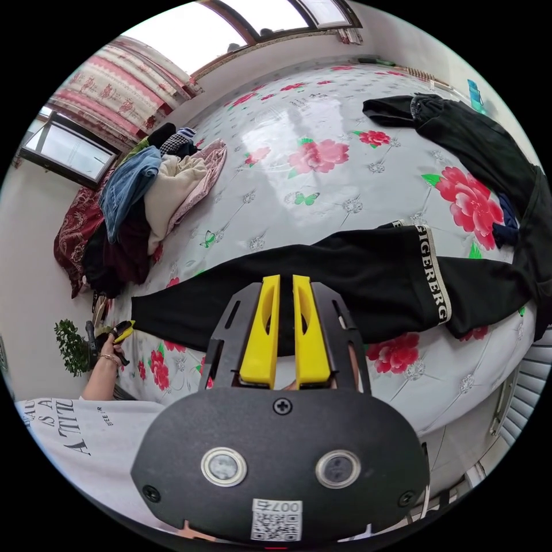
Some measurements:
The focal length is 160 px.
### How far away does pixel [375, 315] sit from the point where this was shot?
0.222m

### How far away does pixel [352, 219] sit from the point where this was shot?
0.285m

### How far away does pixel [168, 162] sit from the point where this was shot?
0.437m

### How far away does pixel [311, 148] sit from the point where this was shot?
0.367m

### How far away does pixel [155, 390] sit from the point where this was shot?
0.439m

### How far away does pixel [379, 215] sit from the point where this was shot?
0.264m

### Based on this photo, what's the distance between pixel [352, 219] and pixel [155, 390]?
0.854m

